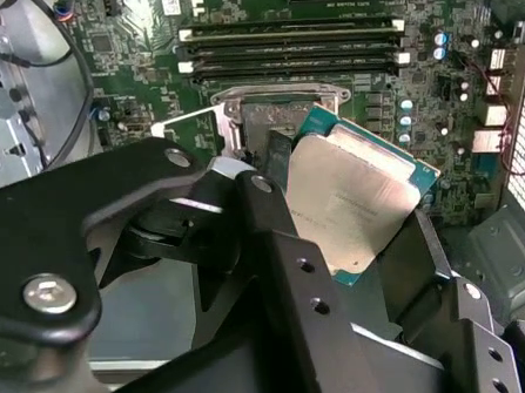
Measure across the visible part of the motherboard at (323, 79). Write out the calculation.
Actual span ≈ 28.6 cm
Edges: (87, 59), (489, 93)
Span in the image = √((489 - 87)² + (93 - 59)²) = 403 px
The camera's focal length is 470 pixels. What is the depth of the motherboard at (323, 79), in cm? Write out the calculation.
Depth = focal length · actual span / span in the image = 470 · 28.6 / 403 = 33.4 cm
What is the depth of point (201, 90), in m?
0.341
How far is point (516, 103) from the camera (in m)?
0.312
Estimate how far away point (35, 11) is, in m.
0.325
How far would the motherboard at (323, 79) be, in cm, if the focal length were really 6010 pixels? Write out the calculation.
Depth = focal length · actual span / span in the image = 6010 · 28.6 / 403 = 426.5 cm
